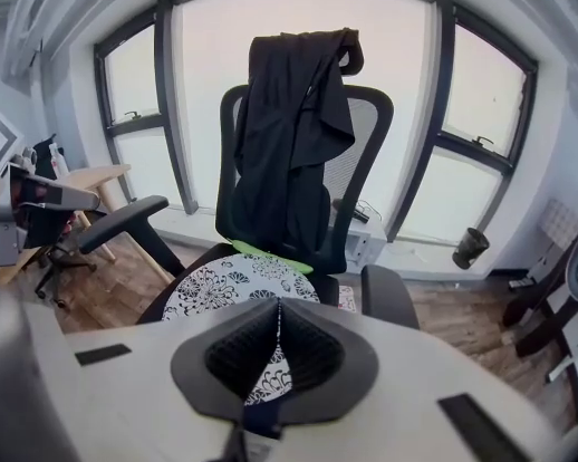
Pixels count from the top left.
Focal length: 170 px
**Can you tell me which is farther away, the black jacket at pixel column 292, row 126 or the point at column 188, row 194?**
The point at column 188, row 194

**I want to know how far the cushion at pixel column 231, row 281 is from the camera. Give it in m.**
Approximately 0.479 m

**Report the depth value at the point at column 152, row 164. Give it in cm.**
Approximately 116.2 cm

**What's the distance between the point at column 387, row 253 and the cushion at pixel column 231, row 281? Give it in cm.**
Approximately 108.9 cm

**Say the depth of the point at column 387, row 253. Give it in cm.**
Approximately 112.8 cm

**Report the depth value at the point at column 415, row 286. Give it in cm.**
Approximately 103.2 cm

